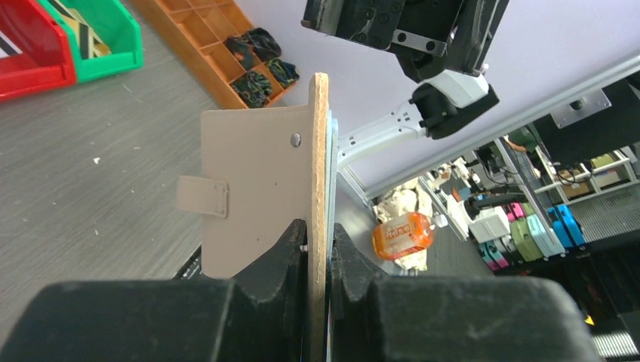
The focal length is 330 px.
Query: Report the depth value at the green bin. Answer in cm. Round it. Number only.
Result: 54
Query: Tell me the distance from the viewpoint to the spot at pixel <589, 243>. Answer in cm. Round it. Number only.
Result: 437
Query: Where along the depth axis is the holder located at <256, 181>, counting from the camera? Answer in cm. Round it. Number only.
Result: 18
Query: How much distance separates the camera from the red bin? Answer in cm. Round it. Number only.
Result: 45
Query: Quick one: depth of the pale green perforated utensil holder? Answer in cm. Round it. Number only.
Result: Not in this picture.
